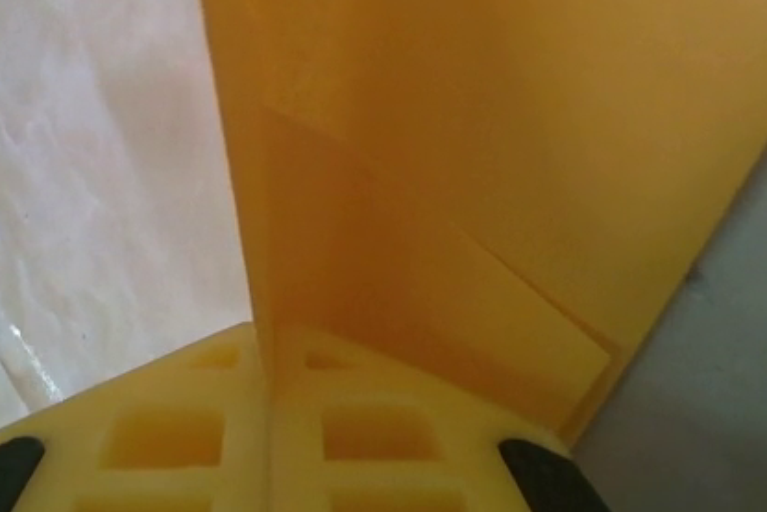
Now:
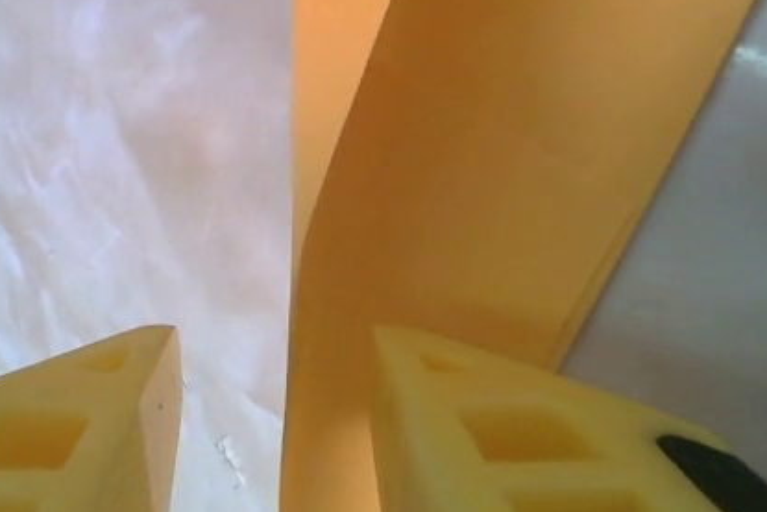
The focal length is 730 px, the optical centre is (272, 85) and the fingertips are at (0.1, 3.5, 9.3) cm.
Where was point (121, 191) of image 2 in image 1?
[100, 156]
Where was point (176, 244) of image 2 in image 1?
[158, 221]
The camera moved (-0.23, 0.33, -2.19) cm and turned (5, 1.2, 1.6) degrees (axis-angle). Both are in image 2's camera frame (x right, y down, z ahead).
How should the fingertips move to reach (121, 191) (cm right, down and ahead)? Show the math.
Match in image 1: (100, 156)
Lens distortion: small
Without the rotation = (100, 156) rotated by (-5, -1.2, -1.6) degrees = (84, 227)
Parallax in x = 84 - 121 = -37 px
Pixels from centre = 84 - 272 = -188 px
Depth = (focal length · move right - pixels from centre · move ahead) / parallax = (730 · (-0.23) - (-188) · (-2.19)) / (-37) = (-167.9 - 411.72) / (-37) = -579.62 / (-37) = 15.7 cm
Right of the camera = (x - centre x) · depth / focal length = (121 - 272) · 15.7 / 730 = -3.2 cm
Down from the camera = (y - centre y) · depth / focal length = (191 - 85) · 15.7 / 730 = 2.3 cm
From the fingertips = (right, down, depth) - fingertips = (-3.2, 2.3, 15.7) - (0.1, 3.5, 9.3) = (-3.3, -1.2, 6.4) cm
Between the fingers? no
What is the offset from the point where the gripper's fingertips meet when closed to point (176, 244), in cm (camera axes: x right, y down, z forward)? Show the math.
Match in image 1: (158, 221)
Lens distortion: small
Without the rotation = (158, 221) rotated by (-5, -1.2, -1.6) degrees = (145, 292)
Parallax in y = 292 - 244 = 48 px
Pixels from centre = 292 - 85 = 207 px
Depth = (focal length · move down - pixels from centre · move ahead) / parallax = (730 · 0.33 - 207 · (-2.19)) / 48 = (240.9 - (-453.33)) / 48 = 694.23 / 48 = 14.5 cm
Right of the camera = (x - centre x) · depth / focal length = (176 - 272) · 14.5 / 730 = -1.9 cm
Down from the camera = (y - centre y) · depth / focal length = (244 - 85) · 14.5 / 730 = 3.2 cm
From the fingertips = (right, down, depth) - fingertips = (-1.9, 3.2, 14.5) - (0.1, 3.5, 9.3) = (-2.0, -0.3, 5.2) cm
Between the fingers? no
